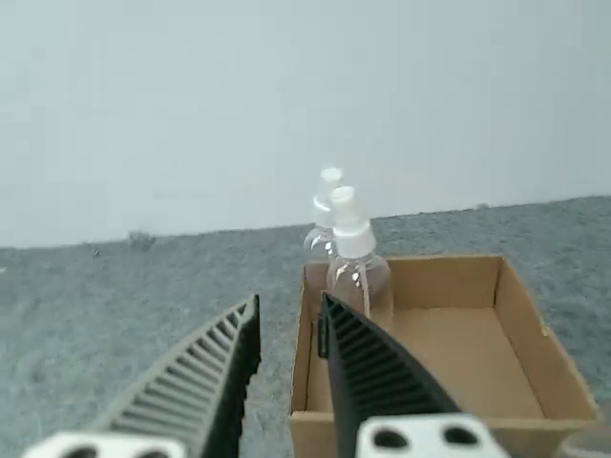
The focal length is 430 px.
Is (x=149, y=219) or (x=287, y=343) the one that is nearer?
(x=287, y=343)

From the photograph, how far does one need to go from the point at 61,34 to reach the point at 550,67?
1.837 ft

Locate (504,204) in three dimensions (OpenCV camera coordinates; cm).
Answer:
(27.3, -3.9, 59.2)

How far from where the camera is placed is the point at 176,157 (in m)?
0.570

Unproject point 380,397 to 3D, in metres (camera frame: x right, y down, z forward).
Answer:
(0.015, 0.032, 0.084)

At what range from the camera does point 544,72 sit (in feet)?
1.633

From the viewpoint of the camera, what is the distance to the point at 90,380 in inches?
17.03

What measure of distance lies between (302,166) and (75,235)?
363mm

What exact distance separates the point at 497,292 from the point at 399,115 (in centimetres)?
24.6

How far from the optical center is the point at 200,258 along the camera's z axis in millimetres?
578

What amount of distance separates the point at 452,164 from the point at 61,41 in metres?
0.497

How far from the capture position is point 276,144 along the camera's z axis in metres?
0.561

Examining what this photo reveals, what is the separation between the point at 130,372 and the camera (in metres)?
0.433

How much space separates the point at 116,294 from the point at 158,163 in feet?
0.581

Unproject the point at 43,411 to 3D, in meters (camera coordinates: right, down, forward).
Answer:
(-0.248, 0.170, 0.408)

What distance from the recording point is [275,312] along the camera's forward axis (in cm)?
47.5

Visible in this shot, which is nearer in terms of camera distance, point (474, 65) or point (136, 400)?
point (136, 400)

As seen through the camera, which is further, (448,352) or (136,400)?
(448,352)

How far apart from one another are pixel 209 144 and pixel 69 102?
0.177 meters

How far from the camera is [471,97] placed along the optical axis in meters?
0.521

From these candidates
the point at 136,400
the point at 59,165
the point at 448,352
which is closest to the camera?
the point at 136,400

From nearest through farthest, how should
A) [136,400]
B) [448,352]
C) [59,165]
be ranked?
[136,400]
[448,352]
[59,165]

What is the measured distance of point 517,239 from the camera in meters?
0.526
